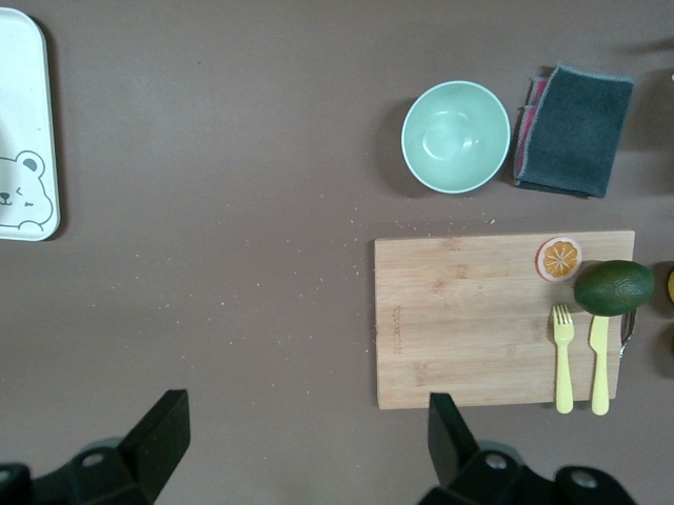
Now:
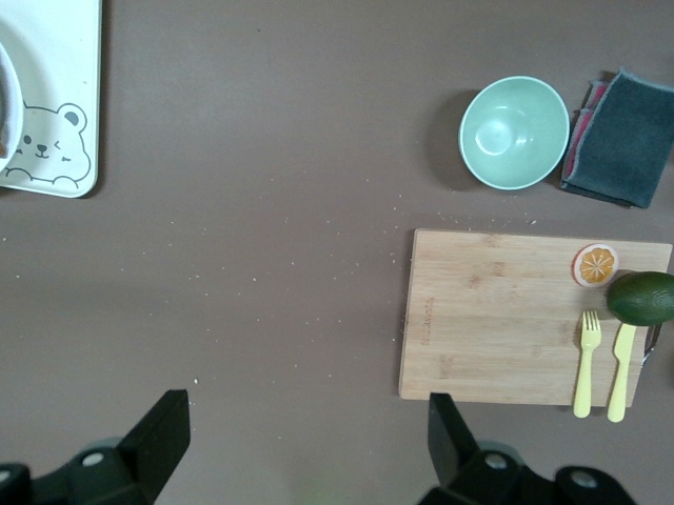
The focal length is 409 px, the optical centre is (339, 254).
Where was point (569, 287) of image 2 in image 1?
[535, 283]
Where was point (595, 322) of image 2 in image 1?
[566, 316]
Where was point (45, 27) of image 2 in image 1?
out of view
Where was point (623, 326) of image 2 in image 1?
[596, 317]
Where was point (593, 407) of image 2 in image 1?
[576, 402]
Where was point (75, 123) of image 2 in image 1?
[34, 169]
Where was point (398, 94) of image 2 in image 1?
[342, 109]
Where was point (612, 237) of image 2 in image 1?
[573, 229]
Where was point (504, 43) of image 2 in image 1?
[441, 49]
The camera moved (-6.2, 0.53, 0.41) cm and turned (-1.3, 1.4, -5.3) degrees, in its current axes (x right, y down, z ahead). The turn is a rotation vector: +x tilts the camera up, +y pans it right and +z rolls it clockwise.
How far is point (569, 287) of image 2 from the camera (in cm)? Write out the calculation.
Same point in image 1: (535, 283)
Lens distortion: small
With the camera's turn undone = (535, 283) rotated by (1.3, -1.4, 5.3) degrees = (519, 291)
Disparity in x = 519 − 569 = -50 px
Pixels from centre = 519 − 339 = 180 px
Depth = (focal length × move right − pixels from centre × move ahead) / disparity = (409 × (-6.2) − 180 × 0.41) / (-50) = (-2535.8 − 73.8) / (-50) = -2609.6 / (-50) = 52.2 cm
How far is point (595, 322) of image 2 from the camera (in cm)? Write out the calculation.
Same point in image 1: (566, 316)
Lens distortion: small
With the camera's turn undone = (566, 316) rotated by (1.3, -1.4, 5.3) degrees = (546, 326)
Disparity in x = 546 − 595 = -49 px
Pixels from centre = 546 − 339 = 207 px
Depth = (focal length × move right − pixels from centre × move ahead) / disparity = (409 × (-6.2) − 207 × 0.41) / (-49) = (-2535.8 − 84.87) / (-49) = -2620.67 / (-49) = 53.5 cm
